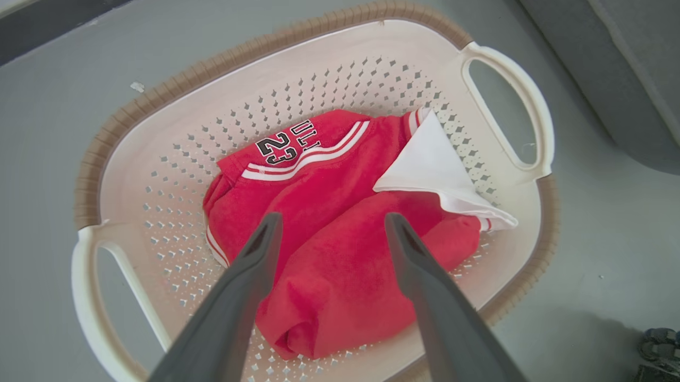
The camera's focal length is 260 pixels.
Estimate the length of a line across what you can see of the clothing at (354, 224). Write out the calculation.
Real span ≈ 20.1 cm
Edge pixels: (294, 125), (413, 320)
Span in pixels = √((413 - 294)² + (320 - 125)²) = 228 px
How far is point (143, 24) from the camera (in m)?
0.310
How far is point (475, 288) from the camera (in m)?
0.193
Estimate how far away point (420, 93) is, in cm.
24.5
